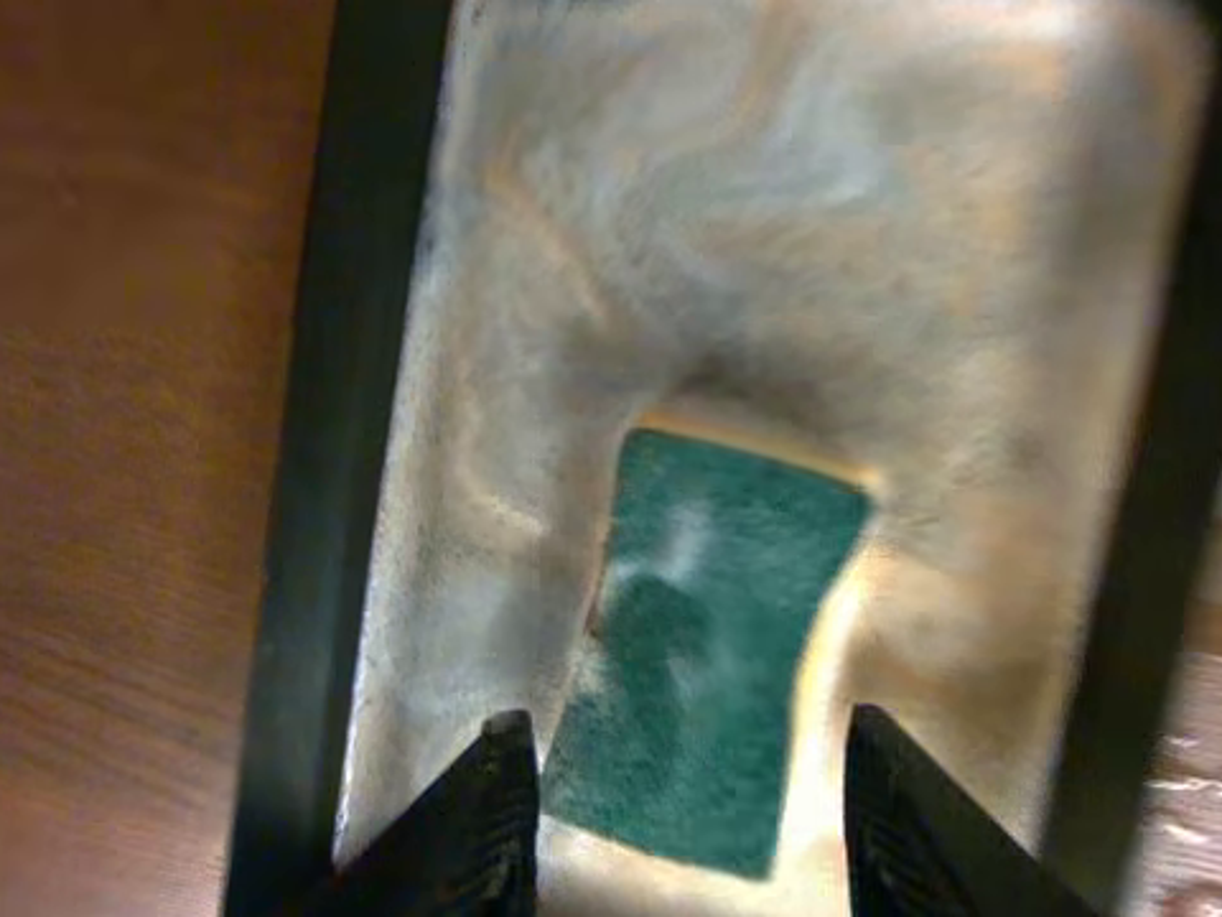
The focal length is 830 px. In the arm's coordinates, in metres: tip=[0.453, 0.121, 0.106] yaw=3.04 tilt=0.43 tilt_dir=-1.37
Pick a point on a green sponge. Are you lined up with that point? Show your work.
Green sponge: pixel (711, 650)
Where the gripper would land: (743, 605)
Gap right in the picture ≈ -0.006 m
Gap up in the picture ≈ -0.010 m
Picture right, in the arm's axes = (cos(yaw), sin(yaw)) = (cos(3.04), sin(3.04)) = (-0.995, 0.101)
Picture up, in the arm's axes = (-sin(yaw), cos(yaw)) = (-0.101, -0.995)
Move = gap right × picture right + gap up × picture up = -0.006 × (-0.995, 0.101) + (-0.010) × (-0.101, -0.995) = (0.007, 0.009) m
Goal = tip + move = (0.453, 0.121) + (0.007, 0.009) = (0.460, 0.130) m
Length of the move = √(0.007² + 0.009²) = 0.011 m
Lined up (within 0.02 m)? 0.011 < 0.02, so yes
